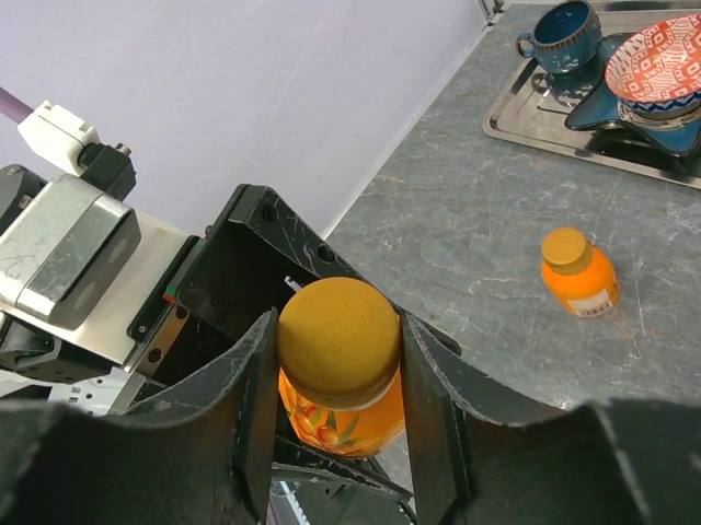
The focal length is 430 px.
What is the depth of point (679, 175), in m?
0.460
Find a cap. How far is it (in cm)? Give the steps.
Position in the image: (340, 333)
Edges: (338, 278), (338, 408)
Apparent size = 408 - 278 = 130 px
Physical size: about 4.1 cm
Distance = focal length * physical size / apparent size = 430 * 4.1 / 130 = 13.6 cm
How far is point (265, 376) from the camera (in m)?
0.111
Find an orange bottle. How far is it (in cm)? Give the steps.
Position in the image: (577, 272)
Edges: (553, 292), (603, 253)
Apparent size = sqrt((603 - 553)^2 + (292 - 253)^2) = 63 px
Physical size: about 5.8 cm
Distance = focal length * physical size / apparent size = 430 * 5.8 / 63 = 39.6 cm
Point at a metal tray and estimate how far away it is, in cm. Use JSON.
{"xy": [527, 115], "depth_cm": 62.5}
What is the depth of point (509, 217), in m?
0.572
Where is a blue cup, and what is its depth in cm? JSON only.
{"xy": [563, 41], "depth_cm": 56.4}
